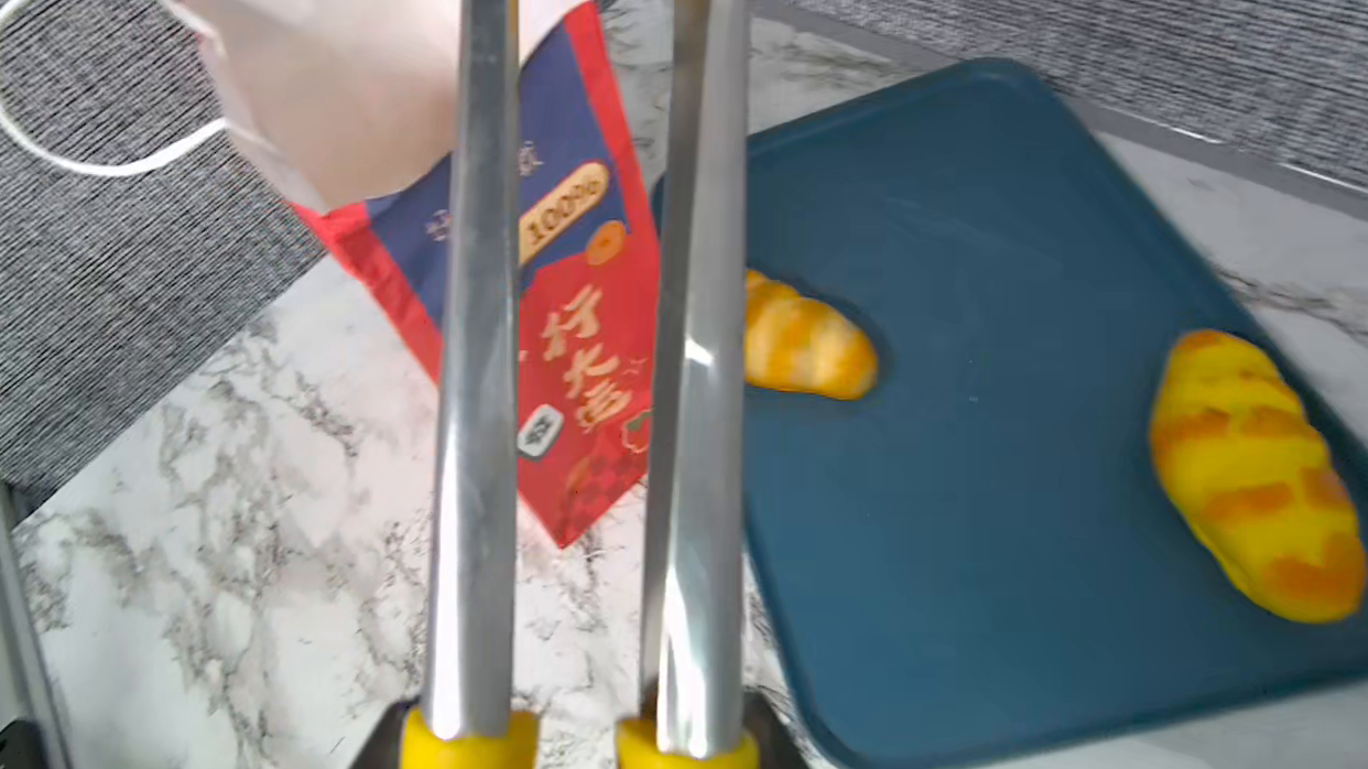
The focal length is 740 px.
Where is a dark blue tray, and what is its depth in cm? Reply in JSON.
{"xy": [1003, 605], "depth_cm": 34.1}
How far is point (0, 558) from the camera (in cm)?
55.6
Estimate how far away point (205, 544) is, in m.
0.508
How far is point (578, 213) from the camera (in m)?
0.286
